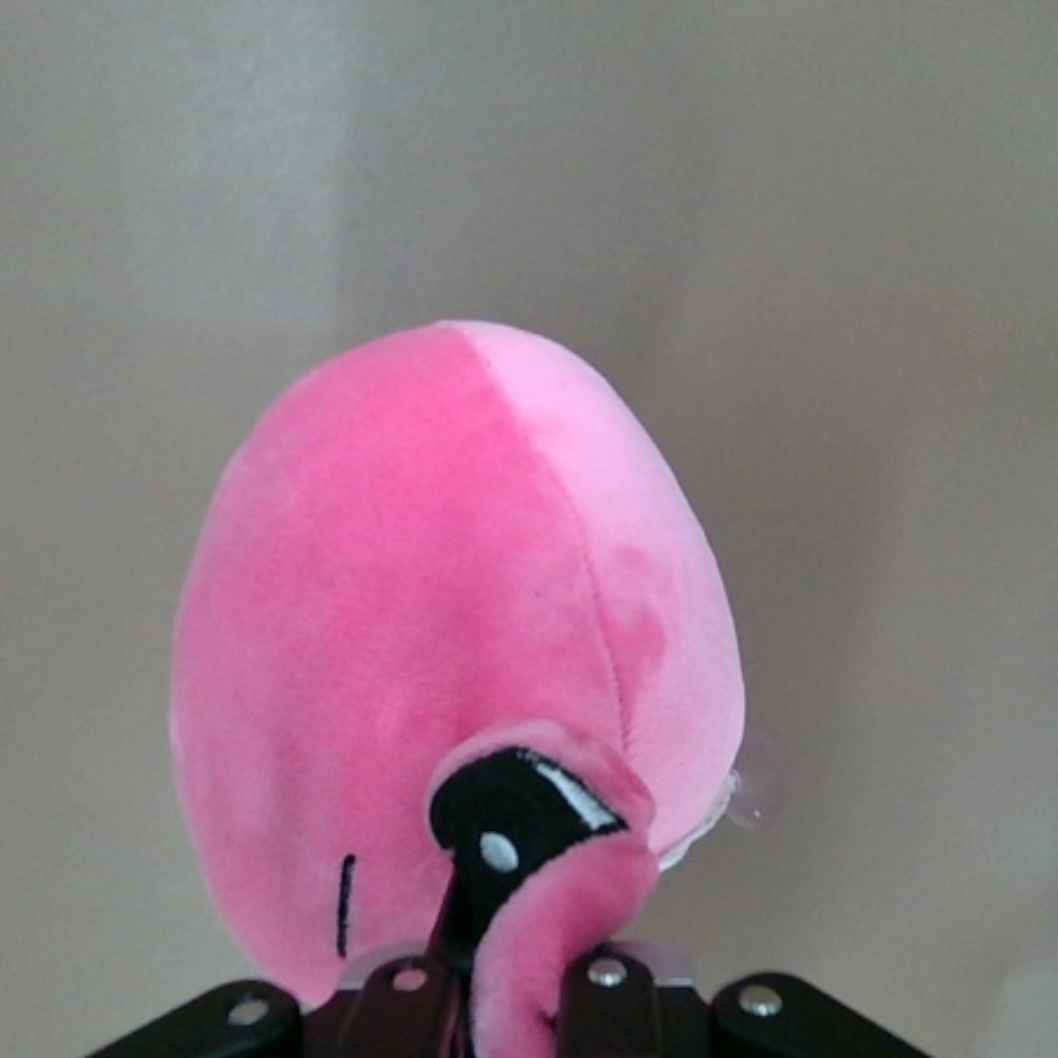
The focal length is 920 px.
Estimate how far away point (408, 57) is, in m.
0.383
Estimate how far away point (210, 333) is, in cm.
40.0
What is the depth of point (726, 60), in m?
0.408
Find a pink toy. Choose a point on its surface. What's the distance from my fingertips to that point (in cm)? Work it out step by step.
Where the fingertips would meet: pixel (530, 901), depth ≈ 16.4 cm
Pink toy: pixel (455, 611), depth ≈ 15.6 cm
Ahead = object depth − fingertip depth = 15.6 − 16.4 = -0.8 cm
Right of the fingertips ≈ -1.2 cm
Down from the fingertips ≈ -5.3 cm
Total distance = √(ahead² + right² + down²) = √((-0.8)² + (-1.2)² + (-5.3)²) = 5.5 cm
